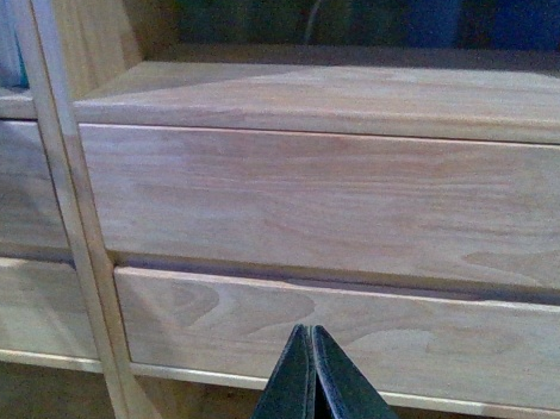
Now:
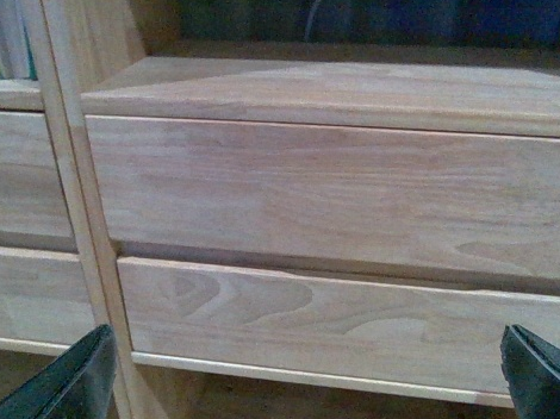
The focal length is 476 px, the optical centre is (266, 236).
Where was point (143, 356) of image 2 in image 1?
[142, 367]
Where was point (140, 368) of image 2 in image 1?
[138, 379]
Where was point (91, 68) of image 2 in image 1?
[85, 75]
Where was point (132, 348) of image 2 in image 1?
[131, 359]
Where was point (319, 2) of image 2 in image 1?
[319, 4]
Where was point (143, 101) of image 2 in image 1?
[139, 109]
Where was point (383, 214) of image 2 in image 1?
[386, 224]
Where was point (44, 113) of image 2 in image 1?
[37, 122]
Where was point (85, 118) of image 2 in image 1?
[78, 126]
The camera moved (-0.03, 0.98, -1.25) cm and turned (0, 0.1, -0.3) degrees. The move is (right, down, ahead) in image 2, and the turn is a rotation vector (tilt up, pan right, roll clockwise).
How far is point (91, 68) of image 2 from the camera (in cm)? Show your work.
Match in image 1: (85, 75)
Lens distortion: small
Without the rotation = (85, 75) rotated by (0, -0.1, 0.3) degrees = (85, 74)
Shift in x = 85 - 91 = -6 px, too small to triangulate
Depth: about 42.4 cm
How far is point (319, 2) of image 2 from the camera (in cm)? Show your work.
Match in image 1: (319, 4)
Lens distortion: small
Without the rotation = (319, 4) rotated by (0, -0.1, 0.3) degrees = (319, 4)
Shift in y = 4 - 2 = 2 px, too small to triangulate
Depth: about 71.2 cm
